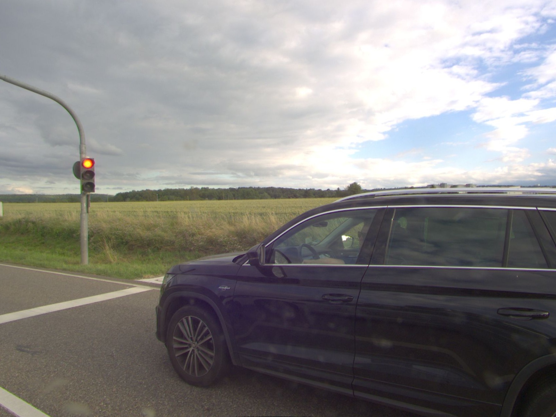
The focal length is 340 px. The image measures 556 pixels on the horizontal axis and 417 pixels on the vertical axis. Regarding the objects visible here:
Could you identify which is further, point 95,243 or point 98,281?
point 95,243

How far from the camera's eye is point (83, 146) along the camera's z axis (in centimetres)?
1142

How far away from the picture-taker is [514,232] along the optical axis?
2.00 m

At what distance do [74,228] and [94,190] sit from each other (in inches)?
322

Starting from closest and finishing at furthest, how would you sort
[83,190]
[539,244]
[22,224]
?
[539,244] → [83,190] → [22,224]

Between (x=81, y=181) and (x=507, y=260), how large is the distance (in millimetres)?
12278

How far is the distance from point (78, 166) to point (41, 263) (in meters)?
3.25

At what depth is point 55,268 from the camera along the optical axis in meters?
10.1

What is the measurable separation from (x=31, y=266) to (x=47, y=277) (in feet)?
8.53

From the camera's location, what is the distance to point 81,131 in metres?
11.3

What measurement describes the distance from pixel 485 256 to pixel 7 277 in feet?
34.5

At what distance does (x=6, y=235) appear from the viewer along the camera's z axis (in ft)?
70.8

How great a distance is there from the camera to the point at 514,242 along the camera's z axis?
7.56ft

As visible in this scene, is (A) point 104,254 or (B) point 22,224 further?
(B) point 22,224

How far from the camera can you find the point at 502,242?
100 inches

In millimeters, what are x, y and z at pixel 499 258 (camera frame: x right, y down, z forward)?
(1296, 279, 2011)

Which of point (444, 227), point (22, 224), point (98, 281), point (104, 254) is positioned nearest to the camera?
point (444, 227)

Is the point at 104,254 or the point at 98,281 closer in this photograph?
the point at 98,281

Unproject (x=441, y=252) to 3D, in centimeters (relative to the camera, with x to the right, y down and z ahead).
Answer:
(101, 26, 212)

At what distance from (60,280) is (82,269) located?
1.55m

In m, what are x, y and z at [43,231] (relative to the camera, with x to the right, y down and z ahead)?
(-13.65, 1.29, 19.59)

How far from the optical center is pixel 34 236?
768 inches

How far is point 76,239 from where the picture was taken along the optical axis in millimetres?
17335
